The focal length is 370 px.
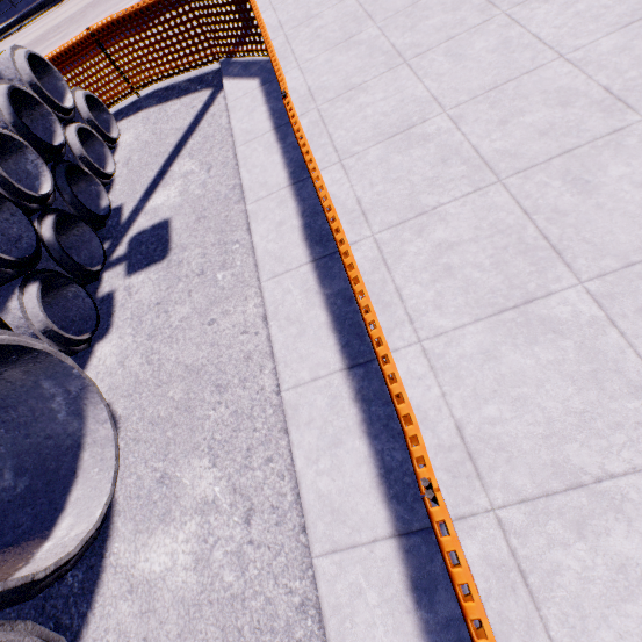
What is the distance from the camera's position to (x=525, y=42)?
427 centimetres

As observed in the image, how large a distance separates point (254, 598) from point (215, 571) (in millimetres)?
388

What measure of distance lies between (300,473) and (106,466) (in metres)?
2.10

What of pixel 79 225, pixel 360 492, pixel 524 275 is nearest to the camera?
pixel 360 492

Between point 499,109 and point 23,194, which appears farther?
point 23,194

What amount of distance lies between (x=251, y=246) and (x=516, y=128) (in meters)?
3.02

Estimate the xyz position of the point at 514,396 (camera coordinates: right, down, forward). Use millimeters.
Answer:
(1350, 529, 2633)

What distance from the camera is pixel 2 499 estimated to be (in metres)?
3.82

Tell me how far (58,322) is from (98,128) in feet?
12.4

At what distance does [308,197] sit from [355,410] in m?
2.53

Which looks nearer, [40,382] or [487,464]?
[487,464]

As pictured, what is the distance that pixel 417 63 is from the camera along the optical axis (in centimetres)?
475

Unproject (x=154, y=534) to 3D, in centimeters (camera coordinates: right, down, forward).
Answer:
(-144, 185, 316)

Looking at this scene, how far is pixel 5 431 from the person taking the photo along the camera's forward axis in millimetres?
3861

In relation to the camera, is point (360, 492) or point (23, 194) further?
point (23, 194)

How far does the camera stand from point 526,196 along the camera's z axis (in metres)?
3.34

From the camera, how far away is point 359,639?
90.0 inches

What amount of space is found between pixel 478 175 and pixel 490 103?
103cm

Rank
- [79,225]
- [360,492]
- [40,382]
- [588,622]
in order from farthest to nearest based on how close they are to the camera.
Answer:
[79,225] → [40,382] → [360,492] → [588,622]

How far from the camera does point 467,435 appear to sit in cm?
261

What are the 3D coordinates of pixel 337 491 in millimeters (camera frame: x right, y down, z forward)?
(115, 1249, 2716)

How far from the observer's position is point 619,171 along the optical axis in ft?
10.4

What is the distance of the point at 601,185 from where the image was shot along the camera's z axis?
3159 millimetres
